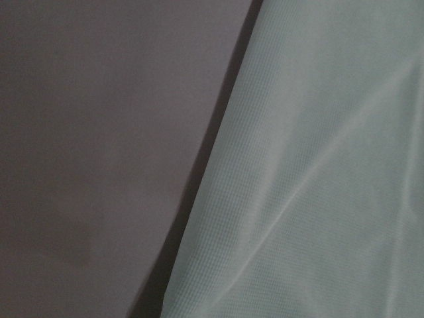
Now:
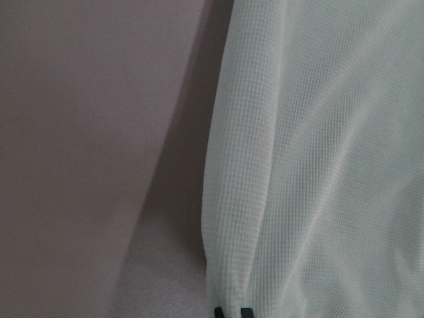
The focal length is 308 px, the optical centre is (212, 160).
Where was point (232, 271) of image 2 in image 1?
out of view
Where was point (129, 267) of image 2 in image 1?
out of view
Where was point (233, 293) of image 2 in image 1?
out of view
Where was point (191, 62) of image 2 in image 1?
[193, 173]
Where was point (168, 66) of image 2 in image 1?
[174, 179]
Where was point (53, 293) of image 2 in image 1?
out of view
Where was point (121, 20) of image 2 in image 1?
[136, 144]
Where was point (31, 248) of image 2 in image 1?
out of view
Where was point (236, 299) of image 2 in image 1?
out of view
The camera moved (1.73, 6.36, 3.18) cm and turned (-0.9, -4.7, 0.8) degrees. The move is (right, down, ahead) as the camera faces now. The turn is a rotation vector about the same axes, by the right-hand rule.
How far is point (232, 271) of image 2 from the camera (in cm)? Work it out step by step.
In image 1: out of view, so can't triangulate
Depth by eye ~ 15.5 cm
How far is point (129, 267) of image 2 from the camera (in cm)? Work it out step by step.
In image 1: out of view, so can't triangulate
Depth by eye ~ 17.7 cm
